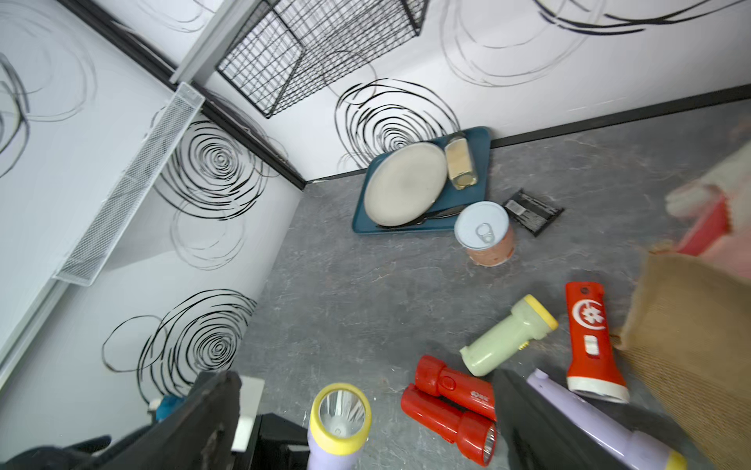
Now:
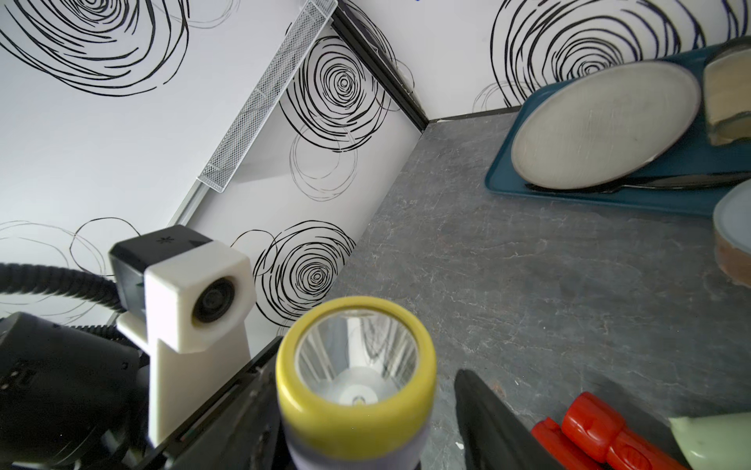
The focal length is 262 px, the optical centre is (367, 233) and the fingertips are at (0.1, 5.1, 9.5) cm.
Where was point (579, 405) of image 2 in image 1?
[420, 365]
